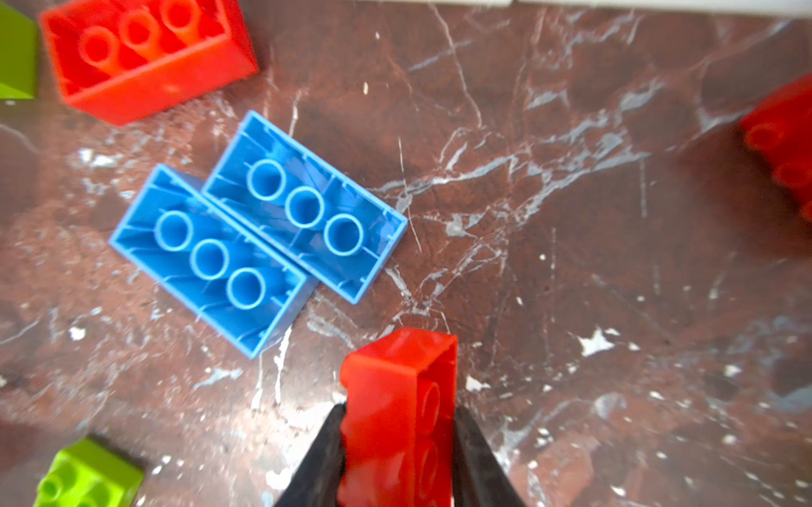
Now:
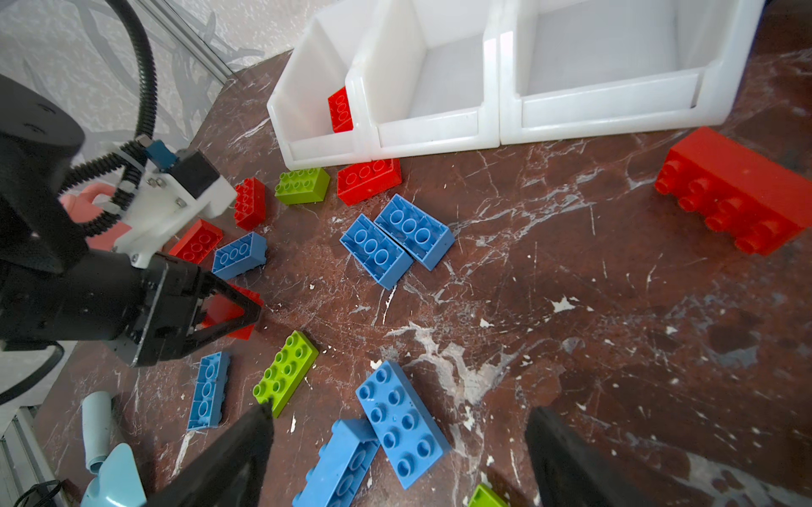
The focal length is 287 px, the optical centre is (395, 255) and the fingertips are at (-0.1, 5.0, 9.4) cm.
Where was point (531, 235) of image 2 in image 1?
[546, 215]
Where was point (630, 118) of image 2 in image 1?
out of view
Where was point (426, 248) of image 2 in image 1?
[359, 267]
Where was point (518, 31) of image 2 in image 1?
out of view
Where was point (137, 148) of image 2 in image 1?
out of view
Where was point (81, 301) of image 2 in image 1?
out of view
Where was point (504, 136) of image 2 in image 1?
out of view
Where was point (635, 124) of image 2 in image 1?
out of view
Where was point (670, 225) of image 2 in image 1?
[748, 204]
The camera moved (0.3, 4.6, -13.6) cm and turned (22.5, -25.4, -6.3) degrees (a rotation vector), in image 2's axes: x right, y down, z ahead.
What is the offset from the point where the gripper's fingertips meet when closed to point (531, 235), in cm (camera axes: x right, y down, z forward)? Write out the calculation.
Same point in image 1: (546, 215)
Lens distortion: small
Without the rotation = (546, 215) rotated by (-22.5, 25.4, 6.3) degrees = (792, 377)
Parallax in x = 792 − 531 = 261 px
Pixels from centre = 792 − 395 = 397 px
Depth = (focal length × move right − pixels from centre × move ahead) / parallax = (287 × 0.3 − 397 × (-13.6)) / 261 = (86.1 − (-5399.2)) / 261 = 5485.3 / 261 = 21.0 cm
Right of the camera = (x − centre x) × depth / focal length = (531 − 395) × 21.0 / 287 = 10.0 cm
Down from the camera = (y − centre y) × depth / focal length = (235 − 255) × 21.0 / 287 = -1.5 cm
From the fingertips = (right, down, depth) − fingertips = (10.0, -1.5, 21.0) − (-0.1, 5.0, 9.4) = (10.1, -6.5, 11.6) cm
Is that point where the fingertips would close? no
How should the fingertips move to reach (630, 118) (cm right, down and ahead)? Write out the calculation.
Same point in image 1: out of view, so can't triangulate
Depth ≈ 17.7 cm
Right of the camera ≈ 14.6 cm
Down from the camera ≈ -8.0 cm
From the fingertips = (right, down, depth) − fingertips = (14.6, -8.0, 17.7) − (-0.1, 5.0, 9.4) = (14.7, -13.0, 8.3) cm
Is that point where the fingertips would close? no
